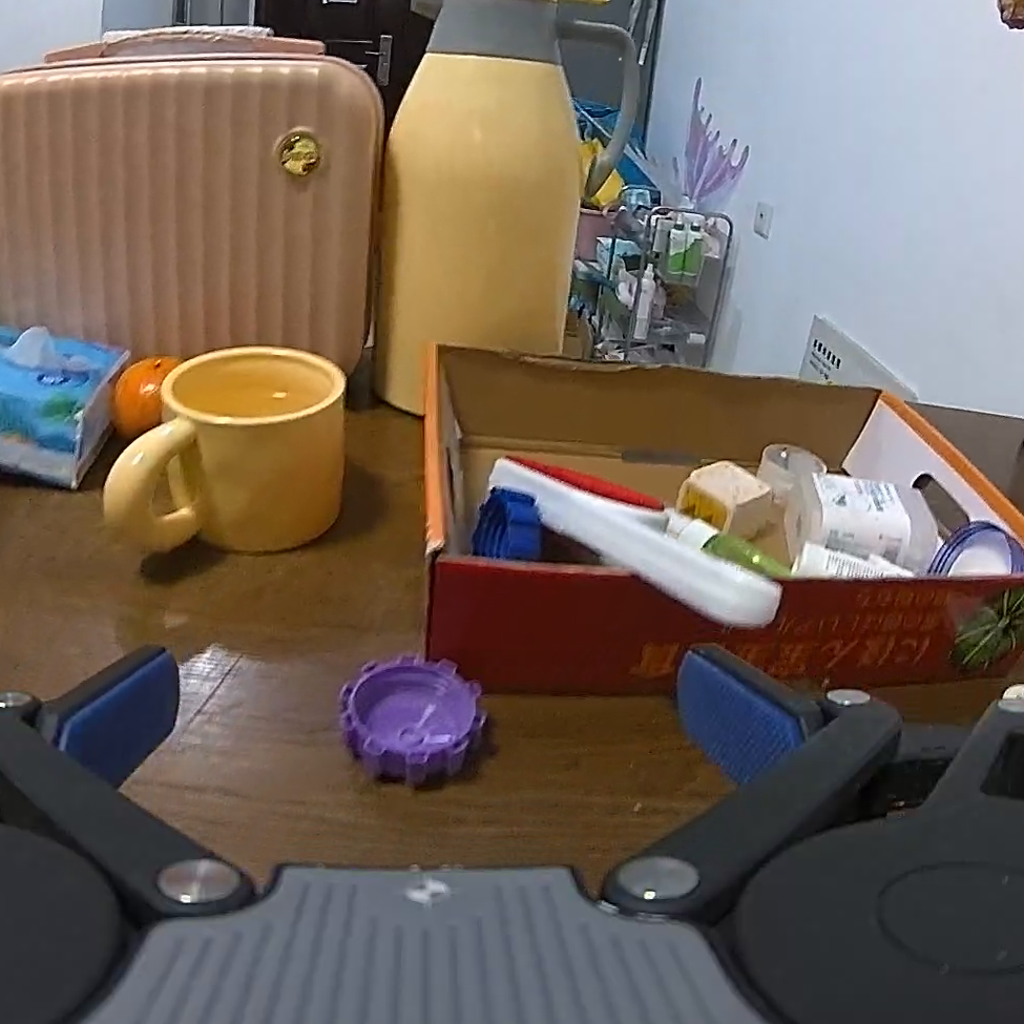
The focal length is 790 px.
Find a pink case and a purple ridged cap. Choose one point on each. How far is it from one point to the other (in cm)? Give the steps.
Pink case: pixel (162, 211), depth ≈ 47.1 cm
Purple ridged cap: pixel (411, 717), depth ≈ 30.4 cm
Difference in the image plane ≈ 31.2 cm
Depth difference = 47.1 - 30.4 = 16.7 cm
Straight-line distance = √(difference in the image plane² + depth difference²) = √(31.2² + 16.7²) = 35.4 cm
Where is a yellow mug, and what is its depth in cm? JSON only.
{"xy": [251, 447], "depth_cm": 36.8}
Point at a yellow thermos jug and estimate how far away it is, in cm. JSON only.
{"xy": [487, 201], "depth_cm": 48.6}
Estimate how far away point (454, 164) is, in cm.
47.7
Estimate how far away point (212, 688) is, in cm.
31.3
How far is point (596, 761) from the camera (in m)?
0.294
